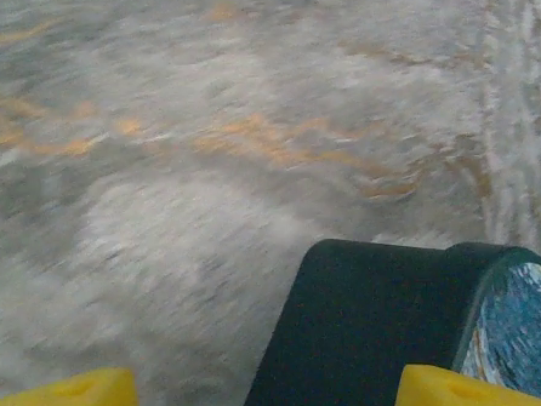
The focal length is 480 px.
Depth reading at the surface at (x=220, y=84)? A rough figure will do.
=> ~6 in.
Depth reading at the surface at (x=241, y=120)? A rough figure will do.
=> ~6 in.
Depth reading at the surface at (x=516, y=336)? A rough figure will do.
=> ~4 in.
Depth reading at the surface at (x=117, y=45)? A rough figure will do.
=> ~5 in.
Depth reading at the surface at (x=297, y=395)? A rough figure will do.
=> ~5 in.
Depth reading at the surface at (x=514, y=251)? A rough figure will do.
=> ~4 in.
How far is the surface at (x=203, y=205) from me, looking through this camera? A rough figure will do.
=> ~6 in.
